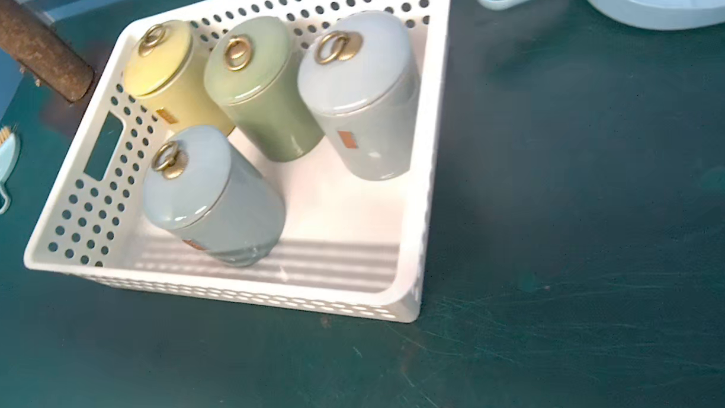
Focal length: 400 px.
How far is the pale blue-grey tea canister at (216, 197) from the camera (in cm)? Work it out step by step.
Actual size ≈ 7.4 cm
Opposite edges: (177, 236), (251, 164)
Size in the image = √((251 - 177)² + (236 - 164)²) = 103 px
Depth = focal length × actual size / size in the image = 400 × 7.4 / 103 = 28.7 cm
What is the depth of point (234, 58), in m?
0.305
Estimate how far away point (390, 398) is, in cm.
26.7
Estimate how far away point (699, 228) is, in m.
0.233
